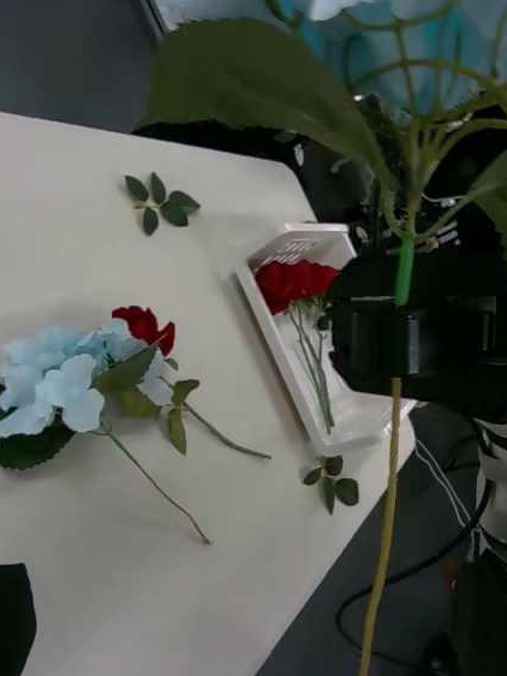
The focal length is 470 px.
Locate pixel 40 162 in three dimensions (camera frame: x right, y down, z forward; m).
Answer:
(-0.264, -0.217, 0.578)

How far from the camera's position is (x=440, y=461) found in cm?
297.8

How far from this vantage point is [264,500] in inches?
25.62

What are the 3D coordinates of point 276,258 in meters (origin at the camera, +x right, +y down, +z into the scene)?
(0.040, -0.139, 0.826)

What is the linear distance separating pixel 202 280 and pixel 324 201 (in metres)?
2.690

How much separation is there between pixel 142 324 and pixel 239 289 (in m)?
0.297

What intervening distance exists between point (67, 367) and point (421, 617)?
2.447 metres

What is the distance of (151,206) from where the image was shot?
701 mm

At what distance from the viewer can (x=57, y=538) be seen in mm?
427

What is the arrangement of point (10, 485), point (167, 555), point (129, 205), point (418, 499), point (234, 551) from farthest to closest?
1. point (418, 499)
2. point (129, 205)
3. point (234, 551)
4. point (167, 555)
5. point (10, 485)

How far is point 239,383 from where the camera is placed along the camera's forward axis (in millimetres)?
705

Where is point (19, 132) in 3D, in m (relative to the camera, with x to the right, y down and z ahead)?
(-0.287, -0.252, 0.571)

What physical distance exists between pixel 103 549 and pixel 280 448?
0.325 metres

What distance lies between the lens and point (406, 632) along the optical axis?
2.096 metres

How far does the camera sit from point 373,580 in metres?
2.056

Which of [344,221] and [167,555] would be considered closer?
[167,555]

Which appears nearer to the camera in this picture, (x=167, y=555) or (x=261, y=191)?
(x=167, y=555)

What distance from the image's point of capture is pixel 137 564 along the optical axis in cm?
47.7

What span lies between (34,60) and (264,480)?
1.789 m

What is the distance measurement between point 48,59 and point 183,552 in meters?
1.917

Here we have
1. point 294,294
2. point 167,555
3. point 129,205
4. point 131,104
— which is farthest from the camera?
point 131,104

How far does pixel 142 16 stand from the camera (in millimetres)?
2367

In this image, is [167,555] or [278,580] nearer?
[167,555]
